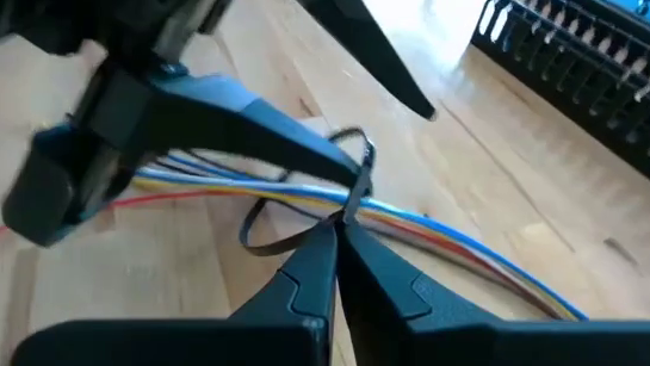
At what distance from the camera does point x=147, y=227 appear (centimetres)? 18.3 centimetres
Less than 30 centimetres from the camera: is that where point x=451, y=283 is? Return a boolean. true
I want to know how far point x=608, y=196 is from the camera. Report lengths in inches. 9.4 inches
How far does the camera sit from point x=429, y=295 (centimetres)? 6.7 centimetres
